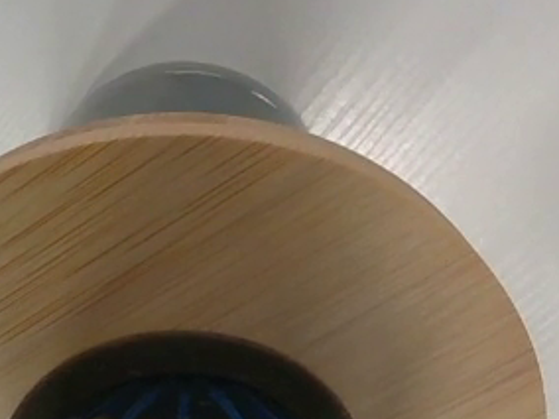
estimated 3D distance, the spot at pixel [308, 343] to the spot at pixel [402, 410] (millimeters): 20
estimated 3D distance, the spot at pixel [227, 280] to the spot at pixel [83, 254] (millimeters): 21
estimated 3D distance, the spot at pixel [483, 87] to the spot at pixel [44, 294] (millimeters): 178
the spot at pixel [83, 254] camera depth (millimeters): 109
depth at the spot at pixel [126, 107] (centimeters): 23.9
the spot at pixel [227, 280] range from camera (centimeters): 11.2
